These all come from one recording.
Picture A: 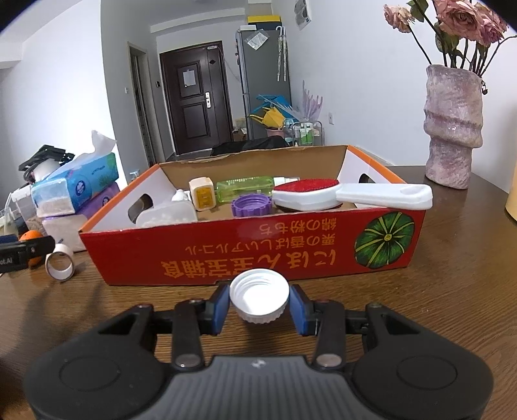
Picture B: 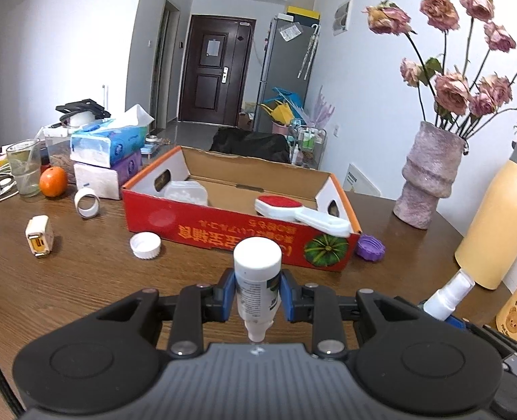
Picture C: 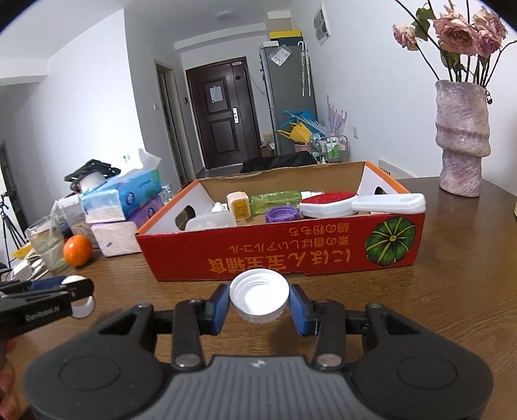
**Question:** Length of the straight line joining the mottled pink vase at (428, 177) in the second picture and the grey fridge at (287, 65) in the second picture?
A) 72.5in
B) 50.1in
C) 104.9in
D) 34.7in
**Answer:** C

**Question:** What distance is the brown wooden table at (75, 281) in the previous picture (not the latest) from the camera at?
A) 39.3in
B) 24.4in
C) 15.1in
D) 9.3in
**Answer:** D

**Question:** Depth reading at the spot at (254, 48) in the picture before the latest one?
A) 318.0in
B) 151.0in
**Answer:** B

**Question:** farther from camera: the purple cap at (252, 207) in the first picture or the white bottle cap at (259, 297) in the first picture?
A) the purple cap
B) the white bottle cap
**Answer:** A

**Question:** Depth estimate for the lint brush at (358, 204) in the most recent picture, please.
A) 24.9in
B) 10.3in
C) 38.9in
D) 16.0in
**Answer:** B

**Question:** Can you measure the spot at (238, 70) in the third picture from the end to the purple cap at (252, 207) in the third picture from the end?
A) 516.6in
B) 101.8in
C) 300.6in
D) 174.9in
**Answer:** D

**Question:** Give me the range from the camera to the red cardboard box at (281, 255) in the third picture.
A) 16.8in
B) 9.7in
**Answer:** B

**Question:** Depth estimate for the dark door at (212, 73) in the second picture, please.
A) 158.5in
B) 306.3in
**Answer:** A

